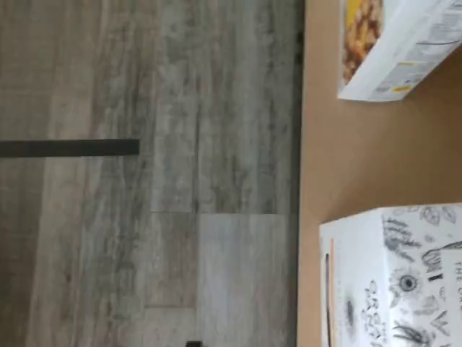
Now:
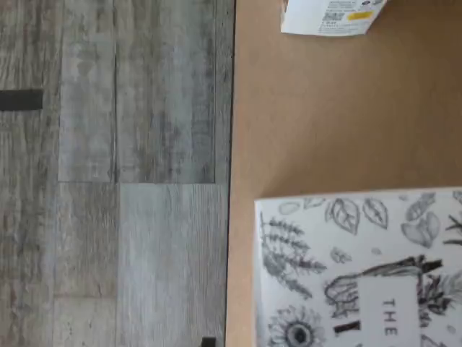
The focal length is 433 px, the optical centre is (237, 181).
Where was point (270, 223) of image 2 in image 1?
[388, 221]
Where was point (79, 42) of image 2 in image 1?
[169, 102]
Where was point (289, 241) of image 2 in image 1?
[400, 231]
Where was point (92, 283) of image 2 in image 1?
[176, 295]
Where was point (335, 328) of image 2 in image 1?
[428, 278]
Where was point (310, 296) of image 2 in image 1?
[413, 261]
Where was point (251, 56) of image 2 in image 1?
[315, 116]
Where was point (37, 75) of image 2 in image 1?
[135, 128]
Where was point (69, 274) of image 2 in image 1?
[158, 287]
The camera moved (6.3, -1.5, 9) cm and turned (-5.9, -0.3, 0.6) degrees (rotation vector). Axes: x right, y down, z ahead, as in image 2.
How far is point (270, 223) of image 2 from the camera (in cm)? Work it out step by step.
In image 1: (388, 221)
Lens distortion: small
Corrected for the turn = (388, 221) rotated by (5.9, 0.3, -0.6) degrees = (390, 175)
Disparity in x = 390 - 270 = 120 px
Pixels from centre = 390 - 237 = 153 px
Depth = (focal length * move right - pixels from centre * move ahead) / disparity = (433 * 6.3 - 153 * 9) / 120 = (2727.9 - 1377) / 120 = 1350.9 / 120 = 11.3 cm
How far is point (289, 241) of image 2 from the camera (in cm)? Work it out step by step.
In image 1: (400, 231)
Lens distortion: small
Corrected for the turn = (400, 231) rotated by (5.9, 0.3, -0.6) degrees = (402, 185)
Disparity in x = 402 - 289 = 113 px
Pixels from centre = 402 - 237 = 165 px
Depth = (focal length * move right - pixels from centre * move ahead) / disparity = (433 * 6.3 - 165 * 9) / 113 = (2727.9 - 1485) / 113 = 1242.9 / 113 = 11.0 cm
